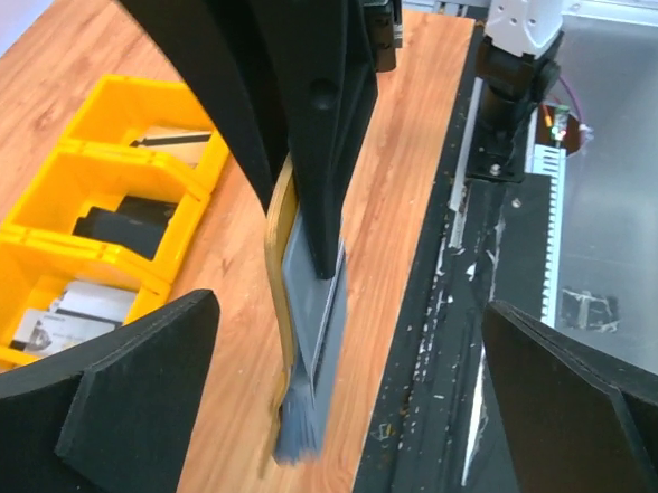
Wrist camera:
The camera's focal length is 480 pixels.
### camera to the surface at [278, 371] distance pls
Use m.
It's about 0.491m away.

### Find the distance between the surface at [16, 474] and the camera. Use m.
The camera is 0.068m from the surface at [16, 474].

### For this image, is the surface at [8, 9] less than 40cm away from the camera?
no

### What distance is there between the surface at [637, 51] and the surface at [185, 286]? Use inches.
That's roughly 28.0in.

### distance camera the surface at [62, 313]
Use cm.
52.3cm.

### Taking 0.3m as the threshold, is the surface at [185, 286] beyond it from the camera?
yes

